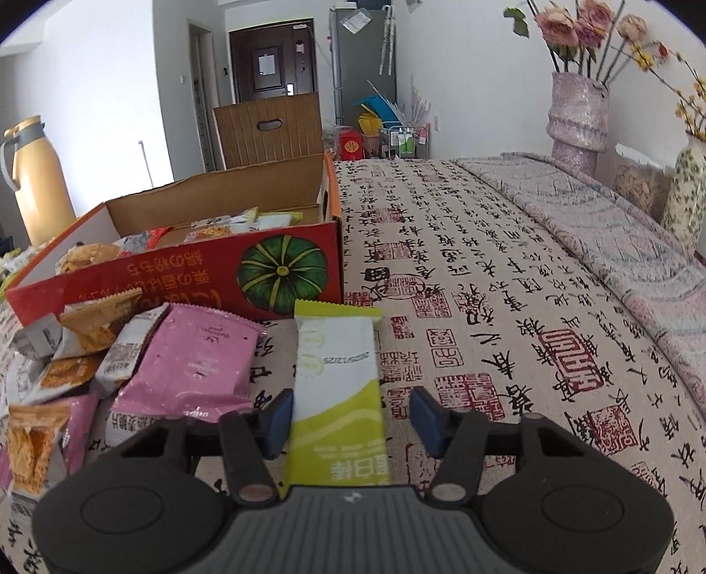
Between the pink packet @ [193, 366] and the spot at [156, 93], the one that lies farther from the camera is the spot at [156, 93].
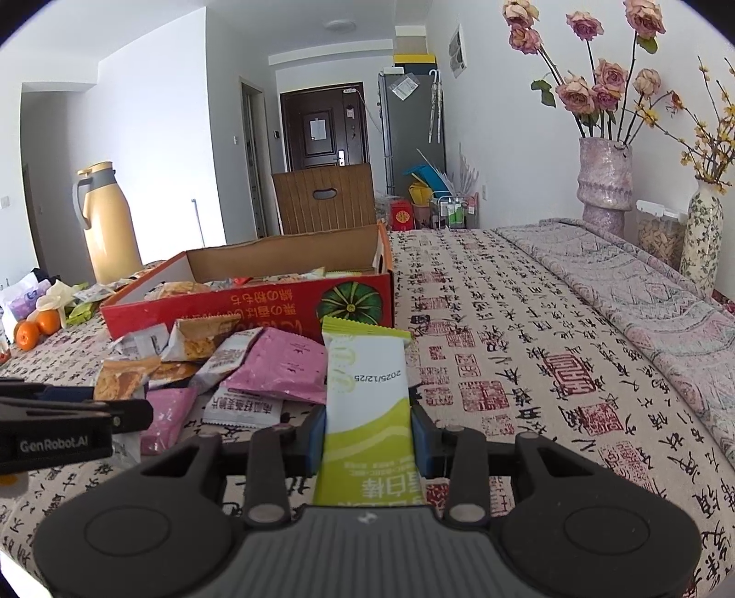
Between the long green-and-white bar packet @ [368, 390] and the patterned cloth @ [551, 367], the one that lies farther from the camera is the patterned cloth.
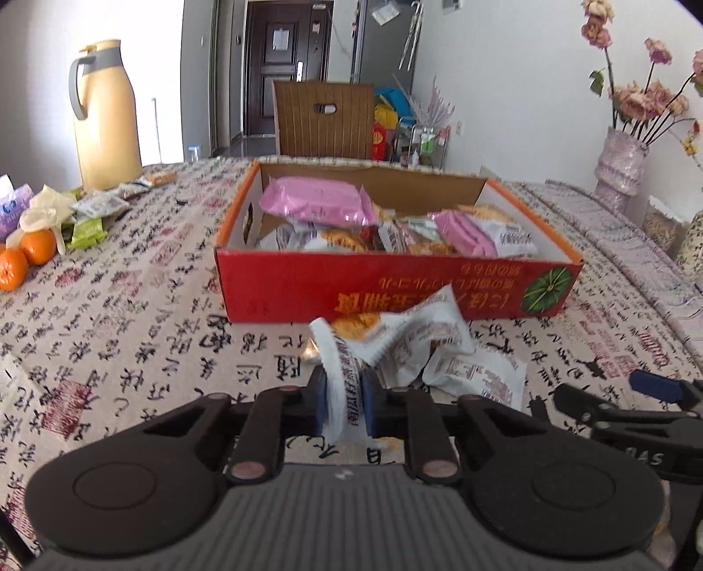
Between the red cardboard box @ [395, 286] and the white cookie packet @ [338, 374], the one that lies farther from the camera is the red cardboard box.
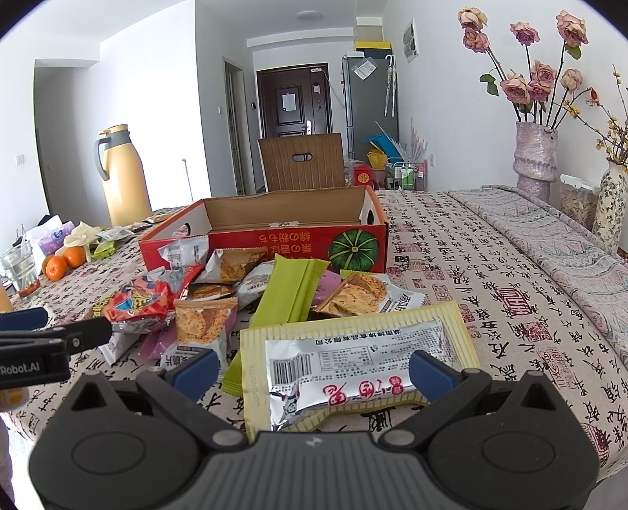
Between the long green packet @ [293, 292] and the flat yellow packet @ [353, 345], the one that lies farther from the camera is the long green packet.
